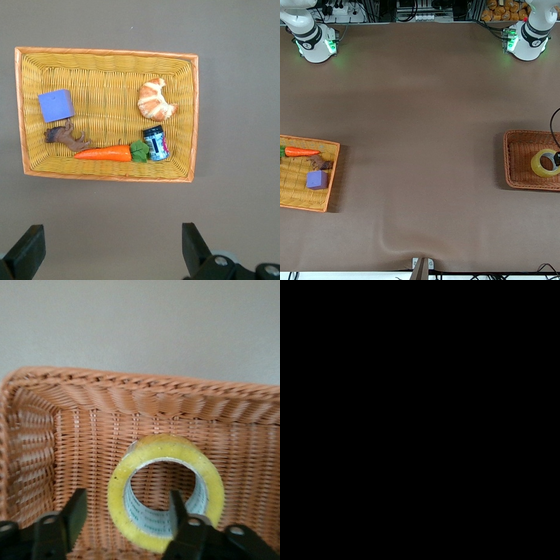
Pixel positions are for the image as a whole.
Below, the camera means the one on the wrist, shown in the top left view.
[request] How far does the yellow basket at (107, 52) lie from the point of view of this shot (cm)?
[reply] 49.0 centimetres.
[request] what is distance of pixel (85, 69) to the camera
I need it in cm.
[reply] 55.2 centimetres.
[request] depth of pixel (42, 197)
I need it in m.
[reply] 0.597 metres.
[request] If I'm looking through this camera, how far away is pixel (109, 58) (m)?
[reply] 0.504 metres.
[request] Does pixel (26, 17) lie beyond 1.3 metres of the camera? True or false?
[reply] False.
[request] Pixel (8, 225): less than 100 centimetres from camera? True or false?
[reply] True.
